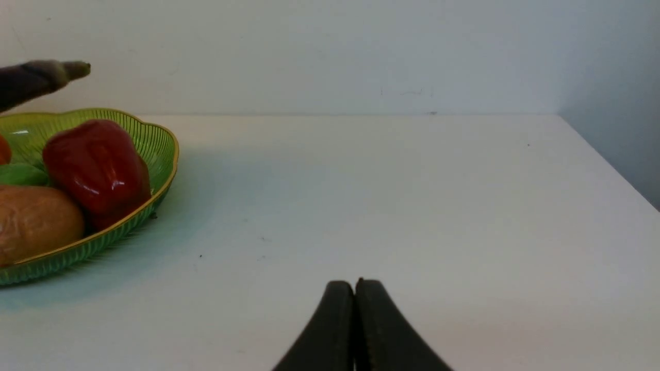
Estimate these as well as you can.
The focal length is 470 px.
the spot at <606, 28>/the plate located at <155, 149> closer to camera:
The plate located at <155, 149>
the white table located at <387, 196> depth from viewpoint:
17.1 in
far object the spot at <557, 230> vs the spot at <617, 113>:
The spot at <617, 113>
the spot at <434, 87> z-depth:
22.2 in
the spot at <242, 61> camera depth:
21.3 in
